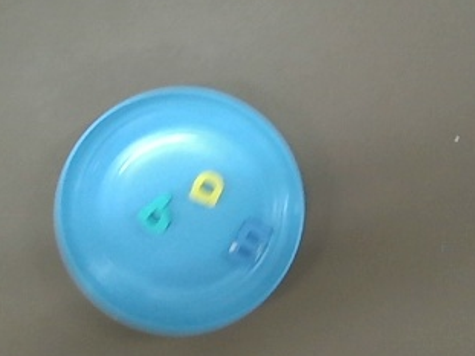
(1) Is the blue plate at (179, 208)'s width bigger than 10 cm?
Solution: Yep
